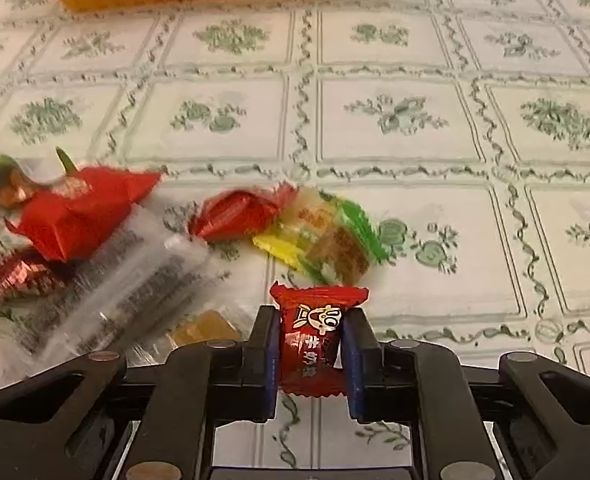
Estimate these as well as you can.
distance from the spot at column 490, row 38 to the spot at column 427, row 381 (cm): 32
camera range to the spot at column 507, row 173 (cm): 25
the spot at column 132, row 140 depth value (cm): 27
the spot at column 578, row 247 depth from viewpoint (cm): 22
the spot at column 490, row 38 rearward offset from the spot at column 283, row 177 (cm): 8
